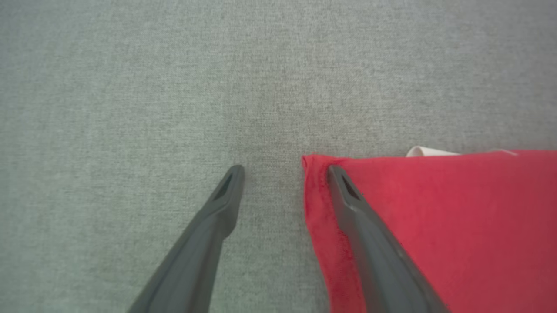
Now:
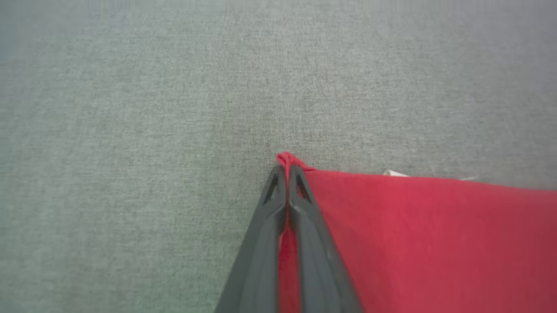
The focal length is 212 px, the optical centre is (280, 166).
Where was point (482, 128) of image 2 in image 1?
[491, 58]
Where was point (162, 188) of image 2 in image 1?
[191, 110]
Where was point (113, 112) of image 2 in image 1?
[143, 47]
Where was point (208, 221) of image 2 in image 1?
[232, 137]
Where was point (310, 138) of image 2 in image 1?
[324, 65]
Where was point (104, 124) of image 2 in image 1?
[136, 58]
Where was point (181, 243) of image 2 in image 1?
[209, 155]
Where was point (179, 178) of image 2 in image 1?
[205, 101]
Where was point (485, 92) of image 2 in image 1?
[497, 26]
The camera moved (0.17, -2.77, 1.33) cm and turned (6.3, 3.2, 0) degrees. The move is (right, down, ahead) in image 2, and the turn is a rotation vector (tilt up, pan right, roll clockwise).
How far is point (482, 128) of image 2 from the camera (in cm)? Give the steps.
In image 1: (491, 58)
Lens distortion: too large to triangulate
Depth ~ 11.4 cm
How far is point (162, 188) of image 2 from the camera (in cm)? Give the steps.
In image 1: (191, 110)
Lens distortion: small
Corrected for the turn = (191, 110) rotated by (-6.3, -3.2, 0) degrees = (179, 133)
Shift in y = 133 - 188 = -55 px
Pixels from centre = 133 - 166 = -33 px
Depth = (focal length * move down - pixels from centre * move ahead) / shift = (212 * (-2.77) - (-33) * 1.33) / (-55) = (-587.24 - (-43.89)) / (-55) = -543.35 / (-55) = 9.9 cm
